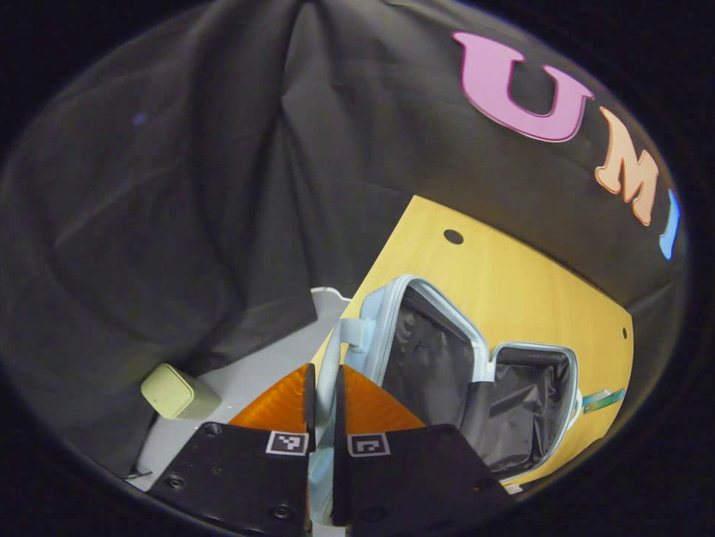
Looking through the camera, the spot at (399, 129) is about 49.6 cm away.
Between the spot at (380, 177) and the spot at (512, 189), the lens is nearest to the spot at (512, 189).
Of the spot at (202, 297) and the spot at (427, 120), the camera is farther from the spot at (202, 297).
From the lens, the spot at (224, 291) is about 61.7 cm away.
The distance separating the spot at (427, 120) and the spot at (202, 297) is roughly 77.5 cm.
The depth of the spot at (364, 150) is 58.8 cm.
